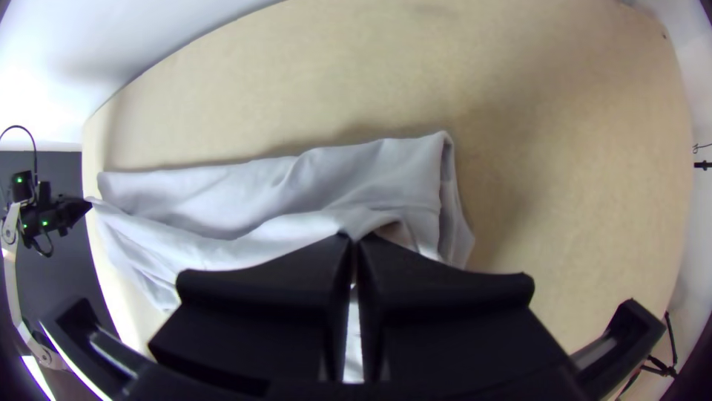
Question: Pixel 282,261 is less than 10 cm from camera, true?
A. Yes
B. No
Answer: A. Yes

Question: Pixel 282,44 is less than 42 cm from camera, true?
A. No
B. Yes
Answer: B. Yes

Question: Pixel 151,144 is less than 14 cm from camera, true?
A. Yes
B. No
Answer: B. No

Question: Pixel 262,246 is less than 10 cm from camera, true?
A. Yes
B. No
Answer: B. No

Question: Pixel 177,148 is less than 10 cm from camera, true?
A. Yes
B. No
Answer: B. No

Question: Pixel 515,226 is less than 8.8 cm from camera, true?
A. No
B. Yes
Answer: A. No

